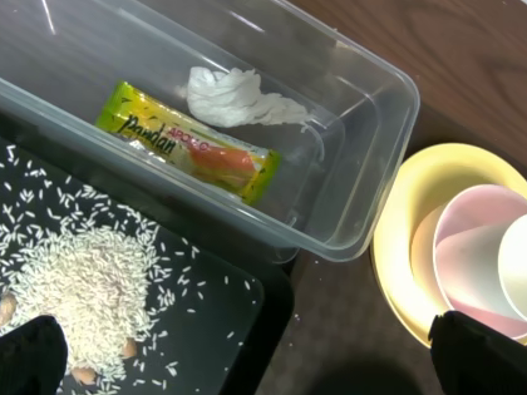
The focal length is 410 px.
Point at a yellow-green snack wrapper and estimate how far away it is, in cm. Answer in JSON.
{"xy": [221, 159], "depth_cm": 30.9}
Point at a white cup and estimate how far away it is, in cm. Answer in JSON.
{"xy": [513, 263], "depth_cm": 27.4}
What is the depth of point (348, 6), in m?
0.391
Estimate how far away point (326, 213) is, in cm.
29.5
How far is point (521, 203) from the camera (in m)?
0.331
